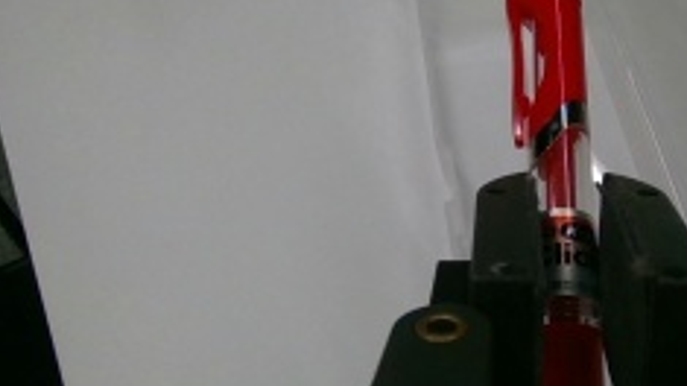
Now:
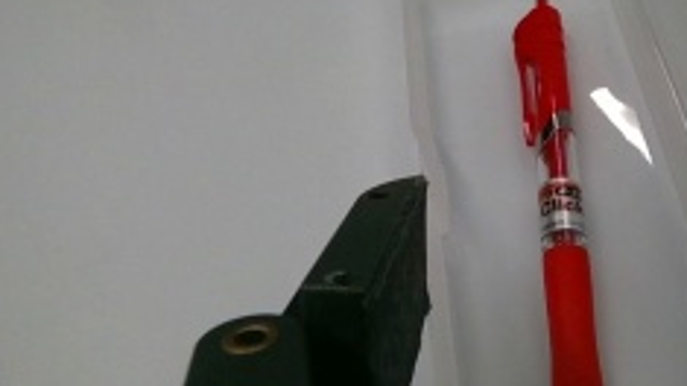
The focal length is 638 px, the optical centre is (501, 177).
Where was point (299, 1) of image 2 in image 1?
[321, 30]
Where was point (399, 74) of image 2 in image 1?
[414, 99]
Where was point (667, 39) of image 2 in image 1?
[640, 79]
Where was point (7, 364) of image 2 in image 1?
[78, 339]
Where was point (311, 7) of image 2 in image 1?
[332, 36]
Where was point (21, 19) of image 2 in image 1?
[57, 32]
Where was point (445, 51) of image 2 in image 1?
[454, 81]
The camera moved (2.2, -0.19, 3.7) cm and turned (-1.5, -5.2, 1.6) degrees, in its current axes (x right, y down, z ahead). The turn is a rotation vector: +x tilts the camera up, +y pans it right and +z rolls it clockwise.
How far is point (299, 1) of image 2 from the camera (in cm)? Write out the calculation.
In image 1: (321, 30)
Lens distortion: small
Corrected for the turn = (321, 30) rotated by (1.5, 5.2, -1.6) degrees = (377, 20)
Parallax in x = 377 - 299 = 78 px
Pixels from centre = 377 - 501 = -124 px
Depth = (focal length · move right - pixels from centre · move ahead) / parallax = (638 · 2.2 - (-124) · 3.7) / 78 = (1403.6 - (-458.8)) / 78 = 1862.4 / 78 = 23.9 cm
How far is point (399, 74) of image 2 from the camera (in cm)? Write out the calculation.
In image 1: (414, 99)
Lens distortion: small
Corrected for the turn = (414, 99) rotated by (1.5, 5.2, -1.6) degrees = (470, 84)
Parallax in x = 470 - 399 = 71 px
Pixels from centre = 470 - 501 = -31 px
Depth = (focal length · move right - pixels from centre · move ahead) / parallax = (638 · 2.2 - (-31) · 3.7) / 71 = (1403.6 - (-114.7)) / 71 = 1518.3 / 71 = 21.4 cm
